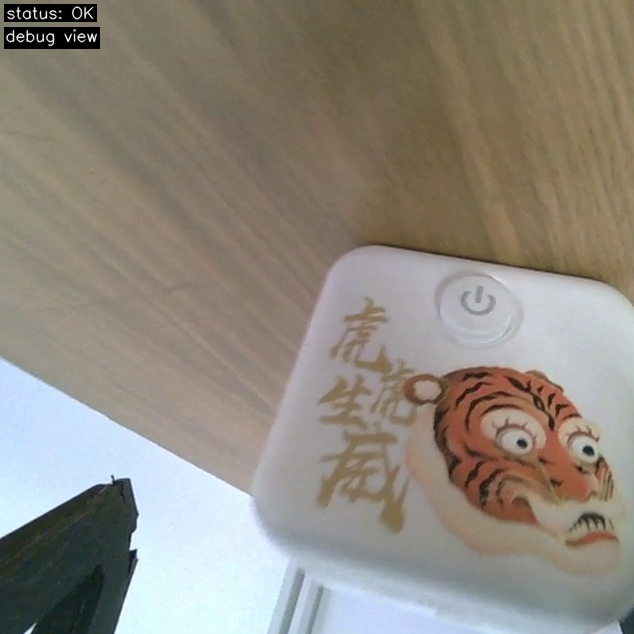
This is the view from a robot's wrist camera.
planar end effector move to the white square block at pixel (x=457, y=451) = 1.3 cm right, 2.2 cm up
